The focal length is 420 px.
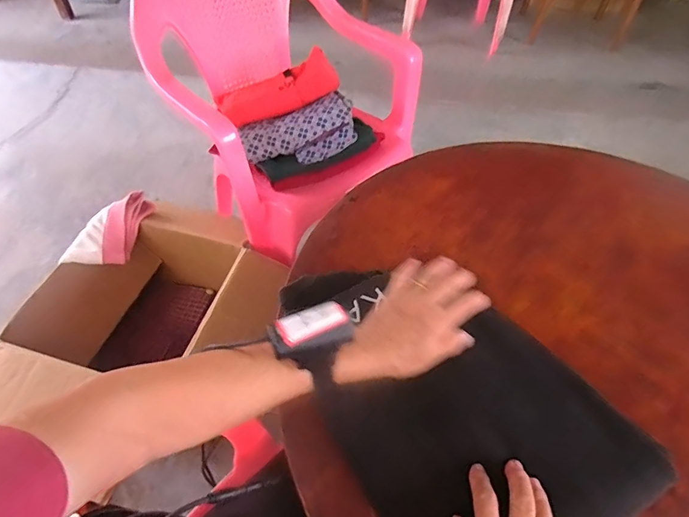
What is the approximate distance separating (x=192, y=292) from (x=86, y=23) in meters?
1.726

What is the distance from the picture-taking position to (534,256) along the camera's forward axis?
24.39 inches

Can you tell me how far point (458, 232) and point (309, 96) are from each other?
45.1 cm

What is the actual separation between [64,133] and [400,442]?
1.717m

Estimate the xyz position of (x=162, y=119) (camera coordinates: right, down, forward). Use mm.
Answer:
(-693, -527, 1593)

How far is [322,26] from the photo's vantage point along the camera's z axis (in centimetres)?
170.9

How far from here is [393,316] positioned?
1.401 ft

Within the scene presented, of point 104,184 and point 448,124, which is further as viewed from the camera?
point 448,124

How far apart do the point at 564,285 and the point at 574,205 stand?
0.173 metres

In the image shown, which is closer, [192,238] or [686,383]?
[686,383]

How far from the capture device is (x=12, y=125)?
151.9 centimetres

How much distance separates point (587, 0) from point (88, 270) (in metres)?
2.558

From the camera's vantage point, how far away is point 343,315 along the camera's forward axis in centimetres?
35.8

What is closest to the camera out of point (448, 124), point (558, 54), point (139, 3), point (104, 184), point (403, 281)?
point (403, 281)

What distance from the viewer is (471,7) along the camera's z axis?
91.38 inches

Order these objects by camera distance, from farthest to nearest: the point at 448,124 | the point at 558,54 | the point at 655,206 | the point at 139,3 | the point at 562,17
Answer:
the point at 562,17 → the point at 558,54 → the point at 448,124 → the point at 139,3 → the point at 655,206

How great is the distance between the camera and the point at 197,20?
2.916ft

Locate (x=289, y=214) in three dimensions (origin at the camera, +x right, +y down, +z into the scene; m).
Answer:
(-0.117, -0.094, 0.892)

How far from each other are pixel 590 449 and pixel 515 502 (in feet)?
0.299

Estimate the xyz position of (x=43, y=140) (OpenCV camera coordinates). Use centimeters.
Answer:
(-110.9, -43.4, 152.4)

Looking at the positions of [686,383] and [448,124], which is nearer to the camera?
[686,383]

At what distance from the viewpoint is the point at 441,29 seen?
2.289 m

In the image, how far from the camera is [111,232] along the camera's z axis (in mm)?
855
